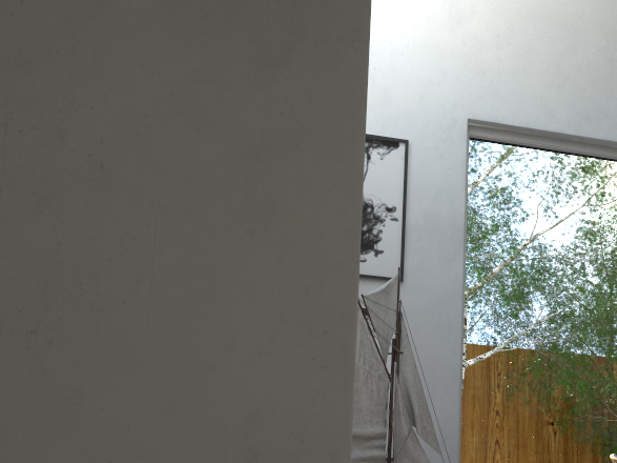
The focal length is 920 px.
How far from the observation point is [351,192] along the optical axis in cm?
173

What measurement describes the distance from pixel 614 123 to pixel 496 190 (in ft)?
2.03

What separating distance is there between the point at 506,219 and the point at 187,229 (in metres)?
2.63

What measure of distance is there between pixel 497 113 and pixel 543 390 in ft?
3.88

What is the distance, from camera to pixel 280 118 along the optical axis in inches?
67.3

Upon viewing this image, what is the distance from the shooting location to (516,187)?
13.3 ft

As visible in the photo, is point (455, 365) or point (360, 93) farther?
point (455, 365)

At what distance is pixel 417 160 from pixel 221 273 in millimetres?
2309

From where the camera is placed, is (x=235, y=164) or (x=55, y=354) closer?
(x=55, y=354)

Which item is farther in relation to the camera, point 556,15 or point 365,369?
point 556,15

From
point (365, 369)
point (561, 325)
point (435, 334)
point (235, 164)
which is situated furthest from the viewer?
point (561, 325)

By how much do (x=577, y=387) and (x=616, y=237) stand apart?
2.29 feet

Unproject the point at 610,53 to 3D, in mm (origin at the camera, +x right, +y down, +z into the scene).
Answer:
(1322, -778, 4218)

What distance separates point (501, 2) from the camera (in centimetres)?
407

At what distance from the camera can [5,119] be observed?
60.7 inches

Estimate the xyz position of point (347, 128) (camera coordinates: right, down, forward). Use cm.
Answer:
(7, -19, 175)

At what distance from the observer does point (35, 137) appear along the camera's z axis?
1.55m

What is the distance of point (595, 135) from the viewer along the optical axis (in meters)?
4.12

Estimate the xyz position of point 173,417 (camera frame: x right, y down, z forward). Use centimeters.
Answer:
(-24, 32, 156)

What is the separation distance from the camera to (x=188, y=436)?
1559 millimetres

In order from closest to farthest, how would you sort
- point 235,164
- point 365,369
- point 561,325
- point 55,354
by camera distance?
point 55,354
point 235,164
point 365,369
point 561,325

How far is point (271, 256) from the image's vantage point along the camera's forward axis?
1.66 meters

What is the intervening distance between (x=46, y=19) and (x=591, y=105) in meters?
3.06
